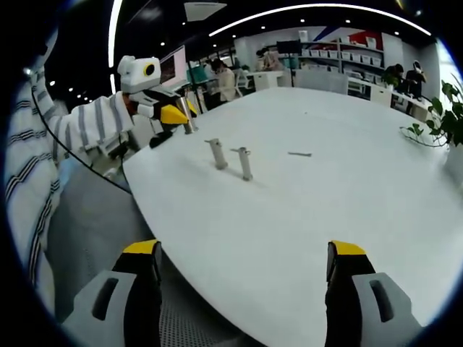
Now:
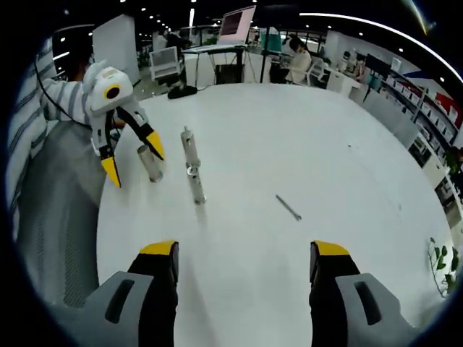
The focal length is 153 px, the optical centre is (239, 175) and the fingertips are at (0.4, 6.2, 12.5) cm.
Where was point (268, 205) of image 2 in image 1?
[289, 159]
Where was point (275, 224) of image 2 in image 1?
[302, 164]
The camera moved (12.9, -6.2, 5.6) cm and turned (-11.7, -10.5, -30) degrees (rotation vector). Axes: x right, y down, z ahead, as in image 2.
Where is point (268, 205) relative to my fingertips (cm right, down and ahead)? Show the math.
Match in image 1: (289, 159)
Lens distortion: small
Without the rotation = (289, 159) rotated by (11.7, 10.5, 30) degrees = (333, 164)
Shift in x = 333 - 268 = 65 px
Pixels from centre = 333 - 239 = 94 px
Depth = (focal length × move right - pixels from centre × move ahead) / shift = (153 × 12.9 - 94 × 5.6) / 65 = (1973.7 - 526.4) / 65 = 1447.3 / 65 = 22.3 cm
Right of the camera = (x - centre x) × depth / focal length = (268 - 239) × 22.3 / 153 = 4.2 cm
Down from the camera = (y - centre y) × depth / focal length = (205 - 175) × 22.3 / 153 = 4.4 cm
Offset = (right, down, depth) - fingertips = (4.2, 4.4, 22.3) - (0.4, 6.2, 12.5) = (3.8, -1.8, 9.8) cm
Between the fingers? no
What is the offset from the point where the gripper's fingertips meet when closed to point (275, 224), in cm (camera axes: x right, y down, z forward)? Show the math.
Match in image 1: (302, 164)
Lens distortion: small
Without the rotation = (302, 164) rotated by (11.7, 10.5, 30) degrees = (343, 176)
Shift in x = 343 - 275 = 68 px
Pixels from centre = 343 - 239 = 104 px
Depth = (focal length × move right - pixels from centre × move ahead) / shift = (153 × 12.9 - 104 × 5.6) / 68 = (1973.7 - 582.4) / 68 = 1391.3 / 68 = 20.5 cm
Right of the camera ≈ 5.0 cm
Down from the camera ≈ 6.8 cm
Offset = (right, down, depth) - fingertips = (5.0, 6.8, 20.5) - (0.4, 6.2, 12.5) = (4.6, 0.6, 8.0) cm
Between the fingers? no
